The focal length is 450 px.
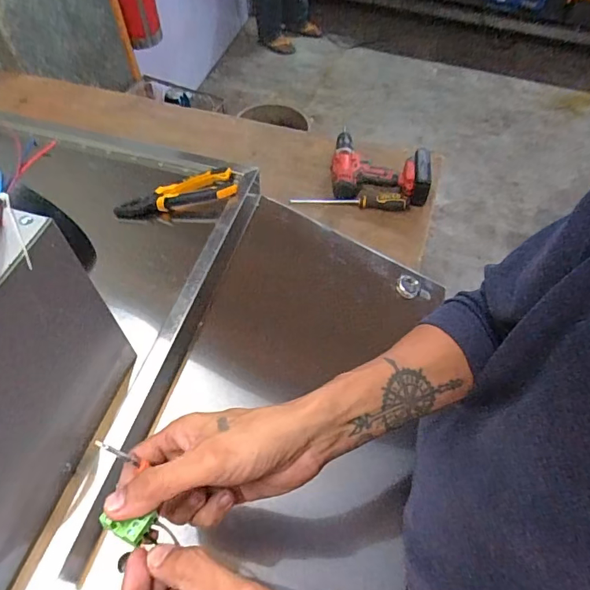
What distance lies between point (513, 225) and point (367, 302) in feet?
4.929

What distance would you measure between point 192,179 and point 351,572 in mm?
588

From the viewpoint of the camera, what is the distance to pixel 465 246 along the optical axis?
1838 mm

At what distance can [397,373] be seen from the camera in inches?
14.57

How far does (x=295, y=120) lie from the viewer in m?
1.984

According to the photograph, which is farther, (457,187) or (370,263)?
(457,187)

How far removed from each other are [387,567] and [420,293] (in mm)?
397

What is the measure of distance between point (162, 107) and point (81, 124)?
200 mm

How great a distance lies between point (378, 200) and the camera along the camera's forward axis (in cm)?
95.0

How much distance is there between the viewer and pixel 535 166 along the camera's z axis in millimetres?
2104

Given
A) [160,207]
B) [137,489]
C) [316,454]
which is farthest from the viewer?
[160,207]

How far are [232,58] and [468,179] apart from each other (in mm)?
1408

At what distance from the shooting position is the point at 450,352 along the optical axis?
1.290 feet

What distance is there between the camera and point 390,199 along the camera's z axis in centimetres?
94.5

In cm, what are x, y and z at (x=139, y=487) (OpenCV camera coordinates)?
(-9.7, 12.1, 28.2)

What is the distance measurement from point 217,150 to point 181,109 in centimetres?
15.4

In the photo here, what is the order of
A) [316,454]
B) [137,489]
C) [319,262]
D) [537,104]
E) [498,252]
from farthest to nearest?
[537,104], [498,252], [319,262], [316,454], [137,489]

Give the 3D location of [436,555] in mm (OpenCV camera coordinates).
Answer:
(132, 243, 420)

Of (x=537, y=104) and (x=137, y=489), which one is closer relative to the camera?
(x=137, y=489)

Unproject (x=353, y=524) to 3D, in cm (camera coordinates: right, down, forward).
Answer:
(8.5, 33.8, 66.1)

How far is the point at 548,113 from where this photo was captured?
2.274 metres

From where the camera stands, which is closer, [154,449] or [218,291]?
[154,449]

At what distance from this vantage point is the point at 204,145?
1.077m
